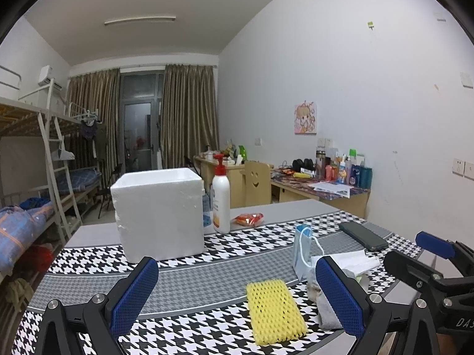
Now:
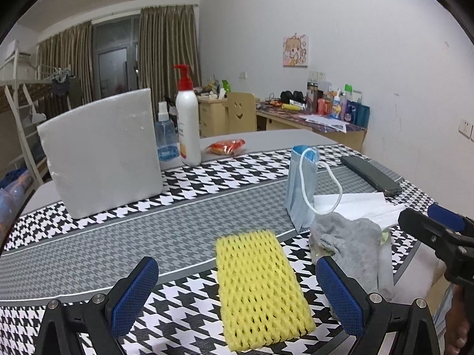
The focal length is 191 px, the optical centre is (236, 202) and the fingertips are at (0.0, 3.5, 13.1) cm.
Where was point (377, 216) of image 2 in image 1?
[355, 267]
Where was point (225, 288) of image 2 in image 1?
[253, 310]
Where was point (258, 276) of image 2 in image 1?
[273, 304]
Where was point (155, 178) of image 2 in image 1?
[199, 242]
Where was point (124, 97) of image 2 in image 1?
[185, 182]
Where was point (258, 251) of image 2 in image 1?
[274, 291]
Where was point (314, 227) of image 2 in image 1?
[309, 276]
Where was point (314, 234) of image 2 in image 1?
[309, 280]
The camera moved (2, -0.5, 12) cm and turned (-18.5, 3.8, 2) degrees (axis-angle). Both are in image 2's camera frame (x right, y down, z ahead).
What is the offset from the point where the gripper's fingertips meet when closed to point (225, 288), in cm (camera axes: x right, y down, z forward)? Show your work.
Same point in image 1: (253, 310)
Lens distortion: too large to triangulate
Depth: about 14.5 cm
Right of the camera: about -0.9 cm
Down from the camera: about 7.1 cm
From the fingertips = (right, down, depth) - fingertips = (-0.9, 7.1, 14.5) - (0.0, 3.5, 13.1) = (-0.9, 3.6, 1.4) cm
Between the fingers? no
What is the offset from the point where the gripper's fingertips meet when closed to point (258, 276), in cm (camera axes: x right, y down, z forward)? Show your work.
Same point in image 1: (273, 304)
Lens distortion: too large to triangulate
Depth: about 15.4 cm
Right of the camera: about 1.9 cm
Down from the camera: about 6.4 cm
From the fingertips = (right, down, depth) - fingertips = (1.9, 6.4, 15.4) - (0.0, 3.5, 13.1) = (1.9, 2.9, 2.3) cm
Between the fingers? no
